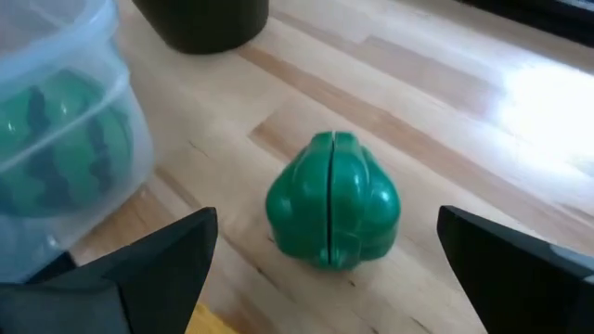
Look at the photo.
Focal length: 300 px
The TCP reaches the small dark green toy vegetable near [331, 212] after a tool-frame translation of 1 mm to the left, 9 mm up and 12 mm back.
